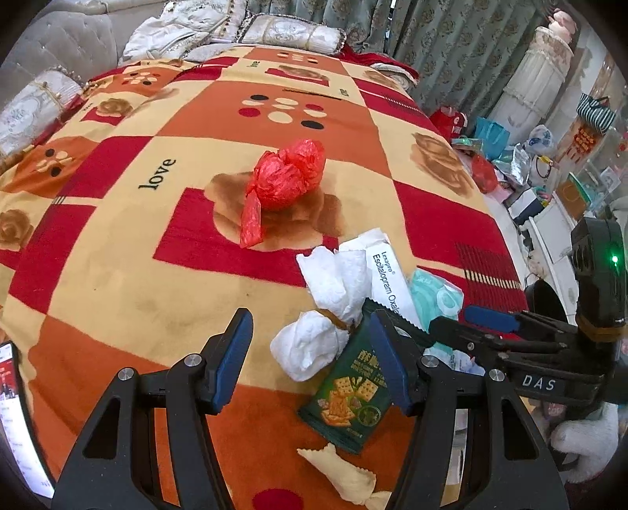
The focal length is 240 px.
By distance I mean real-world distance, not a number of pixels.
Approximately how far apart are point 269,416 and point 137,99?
891 millimetres

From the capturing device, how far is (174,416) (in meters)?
0.050

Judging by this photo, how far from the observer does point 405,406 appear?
2.54 inches

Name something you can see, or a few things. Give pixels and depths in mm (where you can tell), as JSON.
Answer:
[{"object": "long white medicine box", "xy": [388, 283], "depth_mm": 168}, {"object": "phone", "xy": [19, 423]}, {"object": "green cracker packet", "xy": [347, 396], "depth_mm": 131}, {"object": "red plastic bag", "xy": [286, 176], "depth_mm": 193}, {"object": "cream wrapper", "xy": [345, 478]}]

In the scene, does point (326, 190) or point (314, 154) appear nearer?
point (314, 154)

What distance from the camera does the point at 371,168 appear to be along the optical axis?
0.303m

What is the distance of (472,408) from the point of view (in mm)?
61

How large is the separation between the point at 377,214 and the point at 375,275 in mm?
108

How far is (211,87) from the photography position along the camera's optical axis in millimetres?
366

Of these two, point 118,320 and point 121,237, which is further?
point 121,237

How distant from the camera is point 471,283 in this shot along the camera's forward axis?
0.238 meters

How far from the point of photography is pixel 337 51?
3.484ft

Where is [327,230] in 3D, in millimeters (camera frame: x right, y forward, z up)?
(16, 225, 24)

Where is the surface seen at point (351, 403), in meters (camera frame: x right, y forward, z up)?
(0.025, 0.128, -0.090)

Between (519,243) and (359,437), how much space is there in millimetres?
1891

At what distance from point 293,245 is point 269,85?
404 mm

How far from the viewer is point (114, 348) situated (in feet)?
0.412
